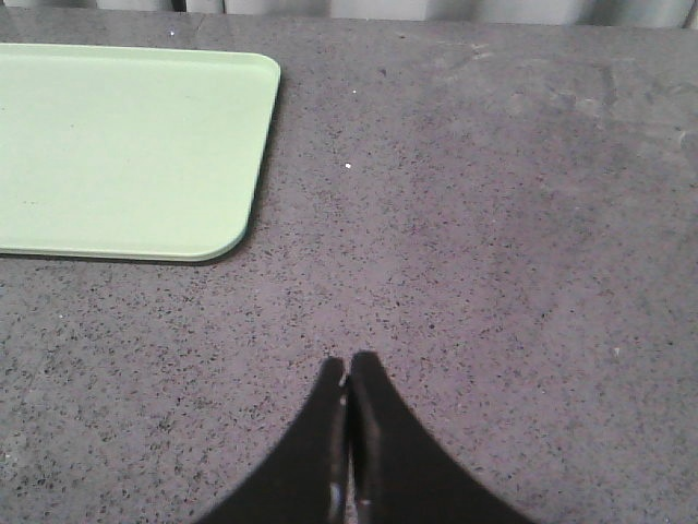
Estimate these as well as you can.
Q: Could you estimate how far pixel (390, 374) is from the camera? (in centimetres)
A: 31.8
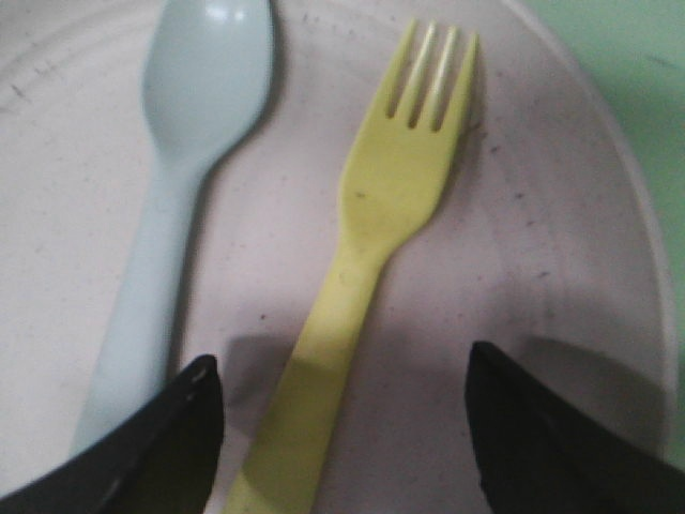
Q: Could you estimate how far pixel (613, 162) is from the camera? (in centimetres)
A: 11.6
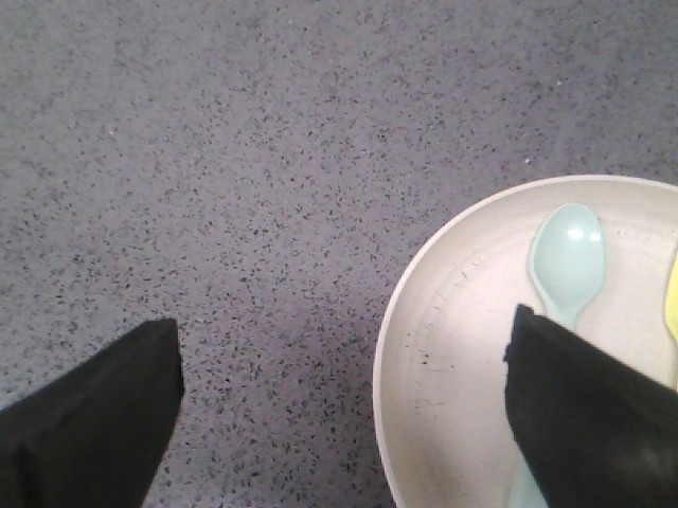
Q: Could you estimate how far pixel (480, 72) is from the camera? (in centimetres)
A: 31.6
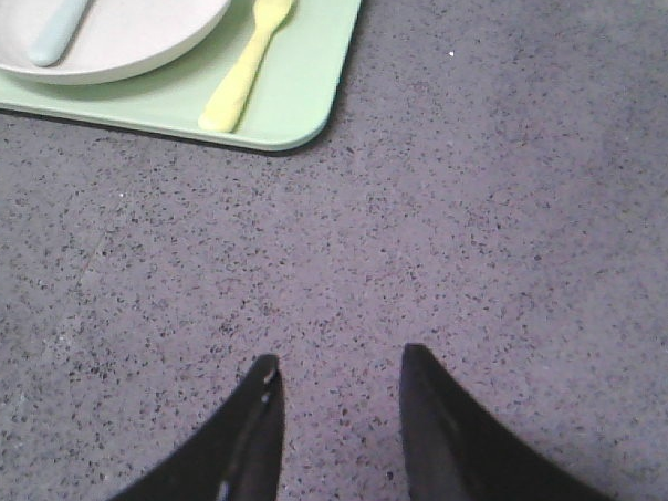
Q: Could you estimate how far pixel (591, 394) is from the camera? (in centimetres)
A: 25.5
